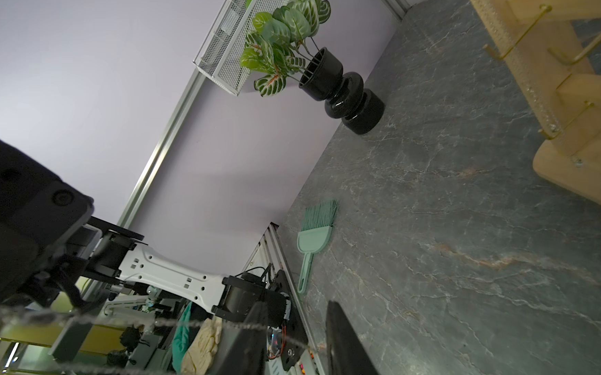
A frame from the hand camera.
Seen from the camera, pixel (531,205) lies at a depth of 24.3 cm.
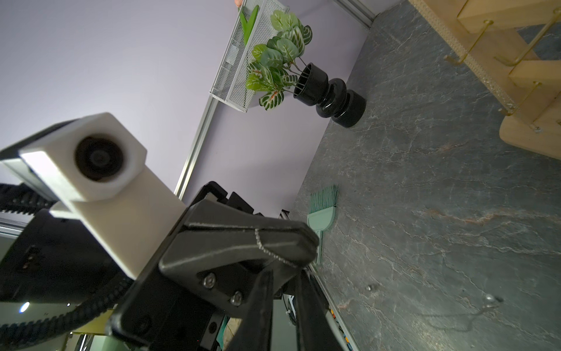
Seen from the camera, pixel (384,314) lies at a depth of 31.2 cm.
